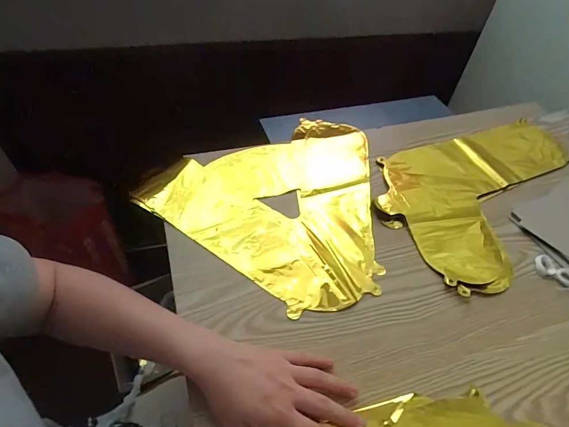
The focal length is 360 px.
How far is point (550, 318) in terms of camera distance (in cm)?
43.0

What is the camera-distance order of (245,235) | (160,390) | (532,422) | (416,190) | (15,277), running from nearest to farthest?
(15,277), (532,422), (245,235), (416,190), (160,390)

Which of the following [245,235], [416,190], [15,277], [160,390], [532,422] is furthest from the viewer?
[160,390]

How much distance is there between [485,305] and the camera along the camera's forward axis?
0.43 metres

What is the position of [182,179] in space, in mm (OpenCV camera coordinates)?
(-150, -50, 520)

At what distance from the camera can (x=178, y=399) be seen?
1.976 ft

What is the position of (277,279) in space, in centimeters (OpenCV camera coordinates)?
(-0.9, 8.0, 43.2)

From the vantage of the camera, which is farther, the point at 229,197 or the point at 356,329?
the point at 229,197

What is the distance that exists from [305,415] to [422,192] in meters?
0.37

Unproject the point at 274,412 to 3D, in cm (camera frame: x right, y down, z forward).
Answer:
(-0.9, 17.0, 30.3)

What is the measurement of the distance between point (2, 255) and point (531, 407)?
518 mm

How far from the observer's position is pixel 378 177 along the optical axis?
1.862 ft

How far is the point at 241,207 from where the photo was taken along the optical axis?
0.51m

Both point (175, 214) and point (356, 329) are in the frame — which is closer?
point (356, 329)

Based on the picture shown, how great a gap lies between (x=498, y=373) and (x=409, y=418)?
119 millimetres

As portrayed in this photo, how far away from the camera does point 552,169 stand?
61.9 centimetres

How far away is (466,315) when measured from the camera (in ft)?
1.39

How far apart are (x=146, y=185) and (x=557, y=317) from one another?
558 millimetres

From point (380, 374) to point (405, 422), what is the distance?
4.6 centimetres

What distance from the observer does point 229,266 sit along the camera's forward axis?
43.9 cm

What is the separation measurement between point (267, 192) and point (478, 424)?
0.37 m

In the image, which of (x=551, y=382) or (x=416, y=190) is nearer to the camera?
(x=551, y=382)

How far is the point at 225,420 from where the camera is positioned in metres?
0.30
